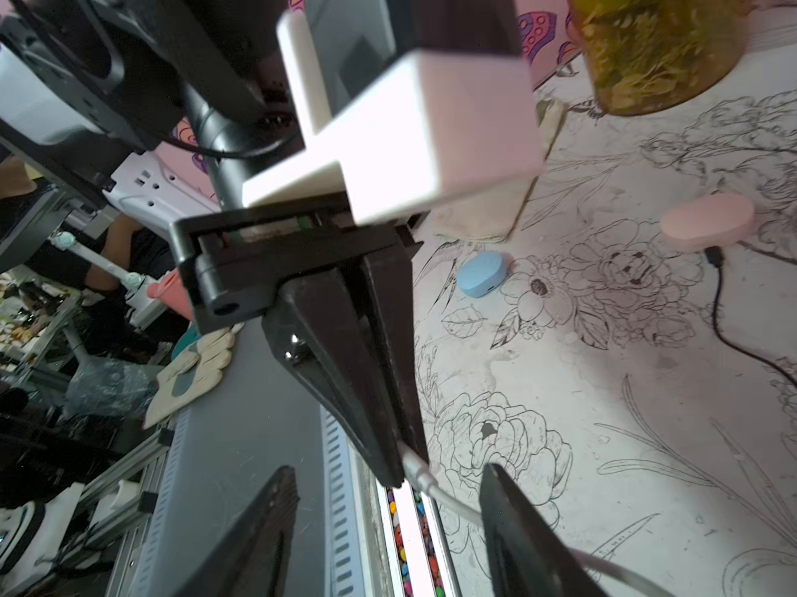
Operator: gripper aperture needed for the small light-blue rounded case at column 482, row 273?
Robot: 43 millimeters
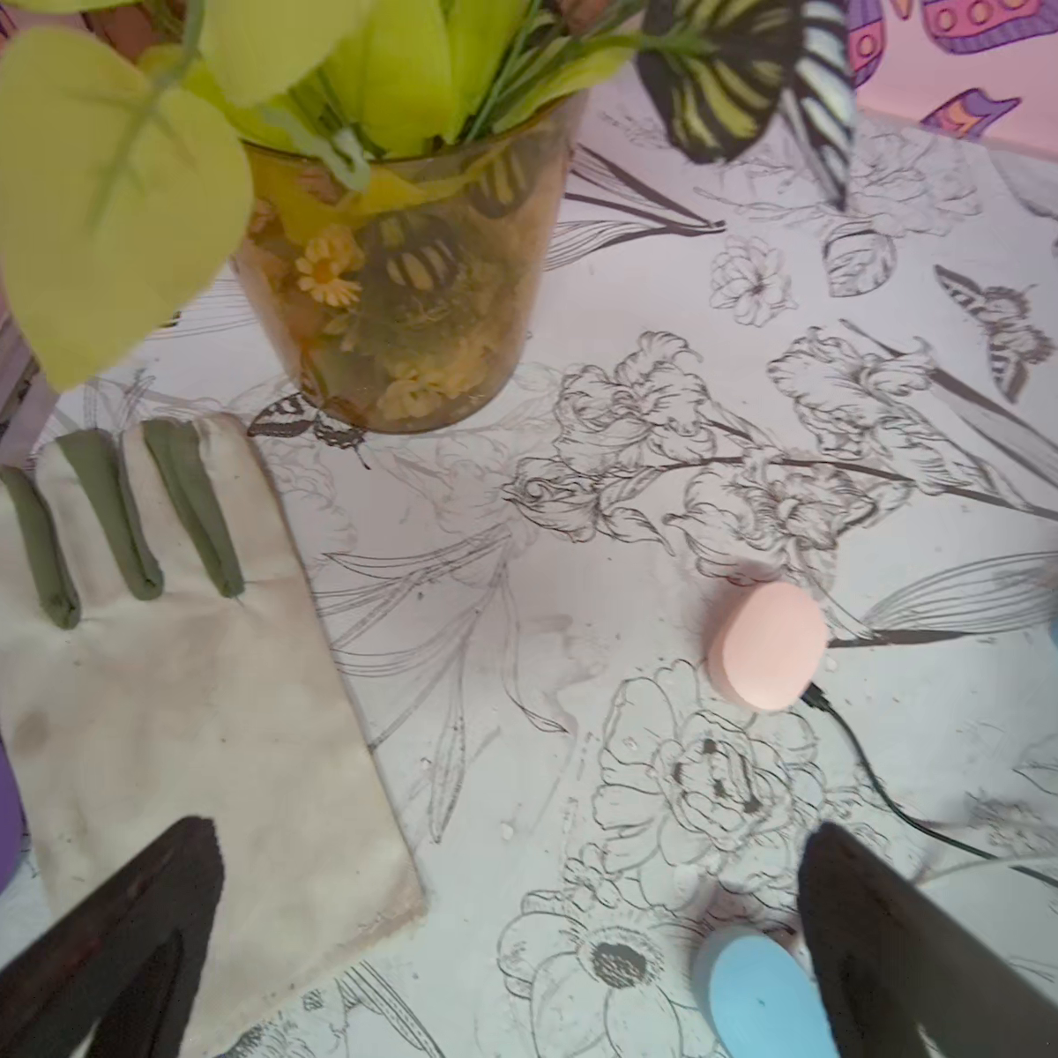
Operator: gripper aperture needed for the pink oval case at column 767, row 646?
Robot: 49 millimeters
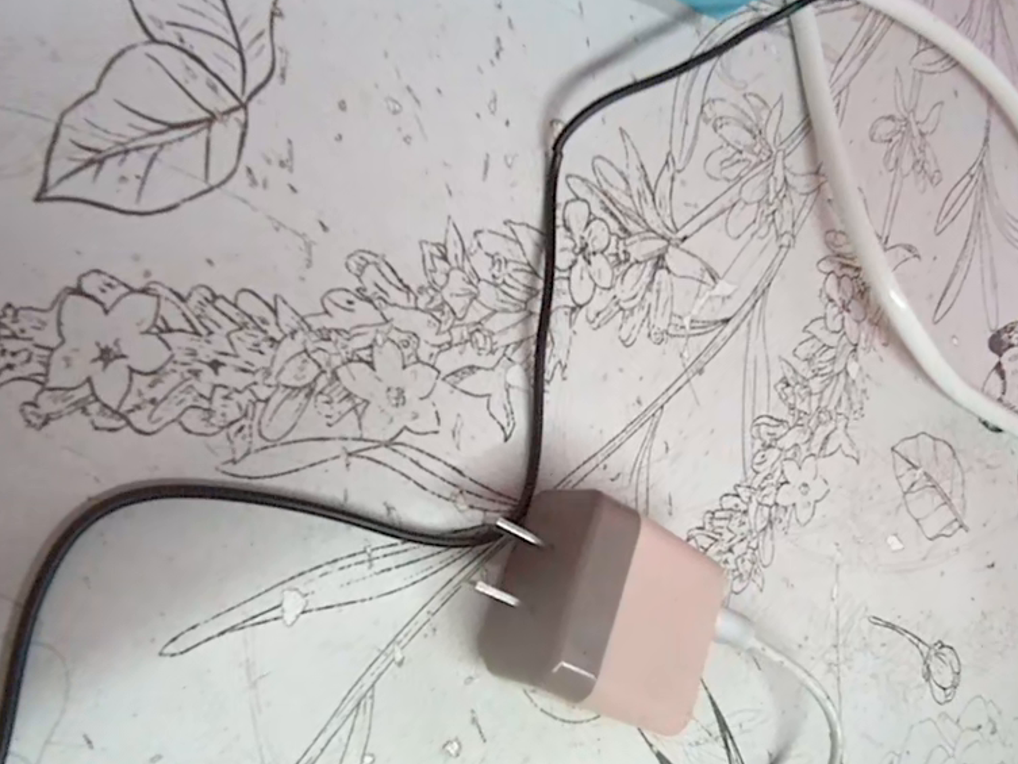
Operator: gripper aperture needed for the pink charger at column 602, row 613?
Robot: 51 millimeters
